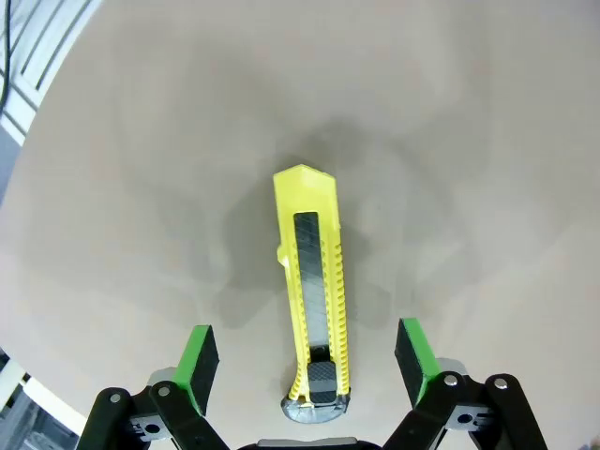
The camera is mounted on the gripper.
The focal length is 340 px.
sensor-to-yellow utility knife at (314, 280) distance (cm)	14
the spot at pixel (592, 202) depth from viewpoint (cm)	13
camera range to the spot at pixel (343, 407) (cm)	17
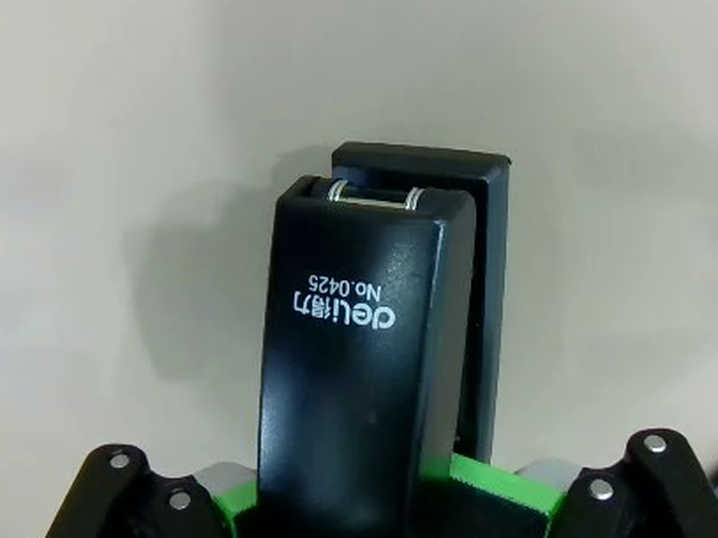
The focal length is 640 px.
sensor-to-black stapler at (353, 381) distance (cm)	9
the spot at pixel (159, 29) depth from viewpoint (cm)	11
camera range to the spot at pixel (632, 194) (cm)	14
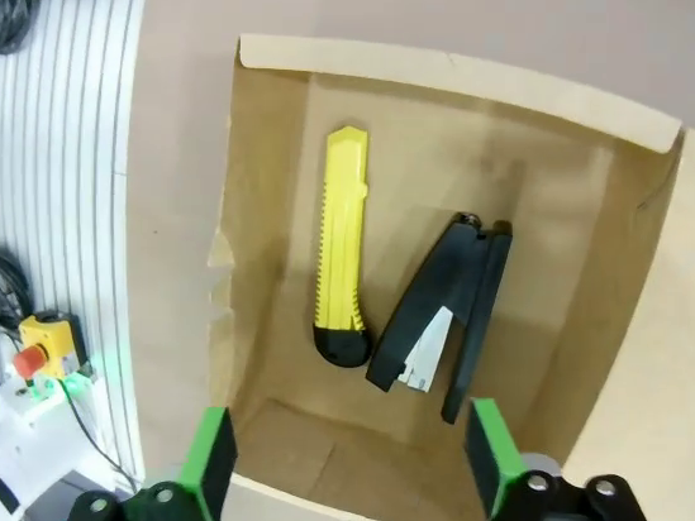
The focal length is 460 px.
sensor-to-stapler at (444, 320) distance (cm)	25
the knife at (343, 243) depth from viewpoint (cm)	26
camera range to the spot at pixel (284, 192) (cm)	26
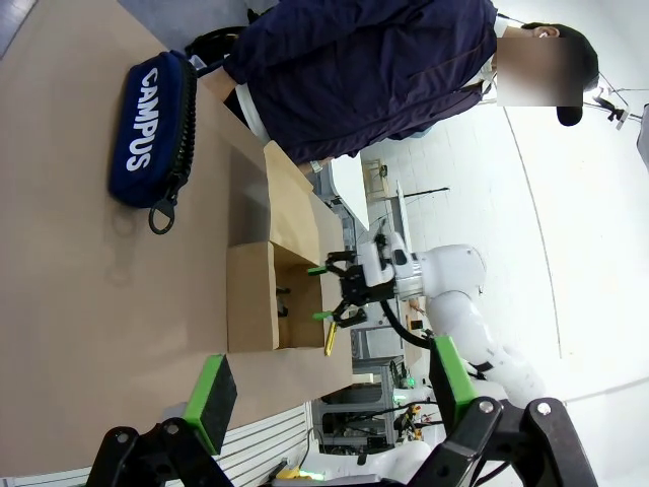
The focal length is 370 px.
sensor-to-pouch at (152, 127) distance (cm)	40
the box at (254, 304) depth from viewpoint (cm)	59
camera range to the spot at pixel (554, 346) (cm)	355
